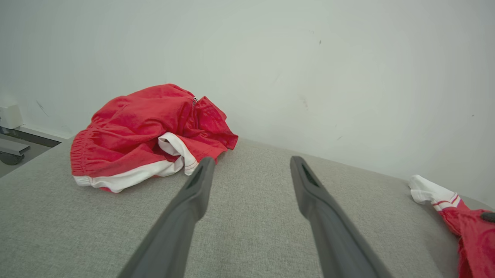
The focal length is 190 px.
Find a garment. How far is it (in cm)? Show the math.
Pixel: (153, 131)
Edge pixels: (70, 155), (225, 117)
Size in pixels = √((225 − 70)² + (155 − 117)²) = 160 px
Physical size ≈ 20.6 cm
Depth = focal length × physical size ÷ size in pixels = 190 × 20.6 ÷ 160 = 24.5 cm
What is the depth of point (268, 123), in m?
0.620
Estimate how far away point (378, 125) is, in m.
0.602
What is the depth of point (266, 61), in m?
0.536
